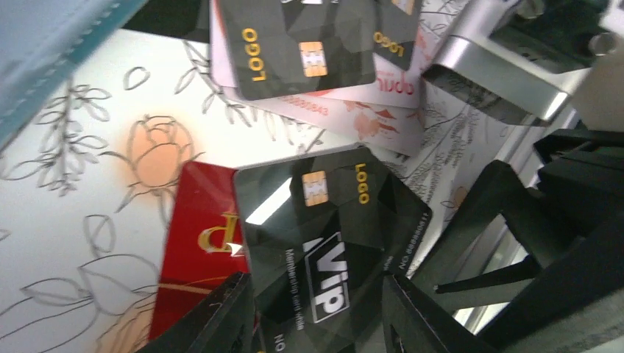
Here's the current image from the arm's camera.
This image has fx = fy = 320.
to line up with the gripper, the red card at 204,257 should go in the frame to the right.
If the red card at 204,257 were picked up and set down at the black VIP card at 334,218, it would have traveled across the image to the right.
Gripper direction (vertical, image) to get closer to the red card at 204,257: up.
